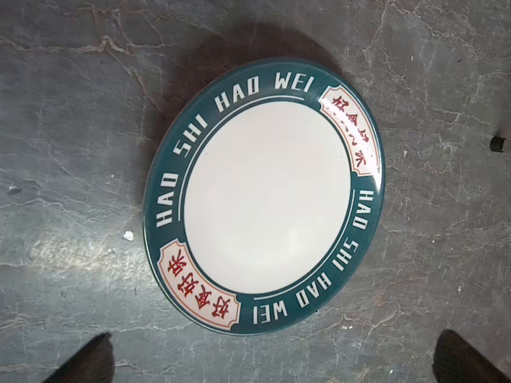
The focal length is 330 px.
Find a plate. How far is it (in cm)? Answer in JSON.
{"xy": [263, 200], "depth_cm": 23.9}
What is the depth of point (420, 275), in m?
0.359
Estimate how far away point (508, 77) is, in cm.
35.8
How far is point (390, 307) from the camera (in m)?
0.346
